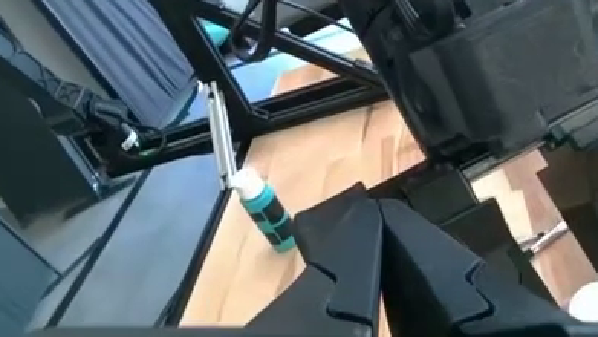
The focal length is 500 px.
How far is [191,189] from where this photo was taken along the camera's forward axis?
2383mm

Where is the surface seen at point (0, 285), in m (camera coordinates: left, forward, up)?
(1.159, 2.053, -0.452)

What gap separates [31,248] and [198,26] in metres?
1.991

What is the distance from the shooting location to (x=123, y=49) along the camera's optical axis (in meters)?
2.860

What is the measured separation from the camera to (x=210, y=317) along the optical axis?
1.714 feet

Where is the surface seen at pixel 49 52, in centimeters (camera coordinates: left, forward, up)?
(128.9, 262.3, 60.3)

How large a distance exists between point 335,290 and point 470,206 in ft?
0.425

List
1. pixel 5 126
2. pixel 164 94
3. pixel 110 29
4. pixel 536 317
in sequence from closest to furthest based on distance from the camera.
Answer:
pixel 536 317 < pixel 5 126 < pixel 110 29 < pixel 164 94

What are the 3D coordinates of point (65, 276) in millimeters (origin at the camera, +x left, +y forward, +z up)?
(1025, 2296, -470)

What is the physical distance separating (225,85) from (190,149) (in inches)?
6.27

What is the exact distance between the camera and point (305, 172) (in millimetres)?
634

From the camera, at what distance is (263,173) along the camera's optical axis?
0.675 m

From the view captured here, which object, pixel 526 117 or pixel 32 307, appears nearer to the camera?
pixel 526 117

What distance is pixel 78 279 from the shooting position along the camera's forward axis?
2224 mm

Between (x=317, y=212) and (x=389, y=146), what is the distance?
420mm

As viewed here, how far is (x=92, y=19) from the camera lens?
107.10 inches

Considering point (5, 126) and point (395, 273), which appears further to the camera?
point (5, 126)

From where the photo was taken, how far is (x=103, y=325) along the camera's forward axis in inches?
75.59

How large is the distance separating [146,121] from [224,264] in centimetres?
245.3

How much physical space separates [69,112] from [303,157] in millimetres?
370

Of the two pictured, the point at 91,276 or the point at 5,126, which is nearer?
the point at 91,276

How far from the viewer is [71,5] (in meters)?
2.609

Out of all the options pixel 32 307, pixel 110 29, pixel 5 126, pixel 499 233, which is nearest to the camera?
pixel 499 233
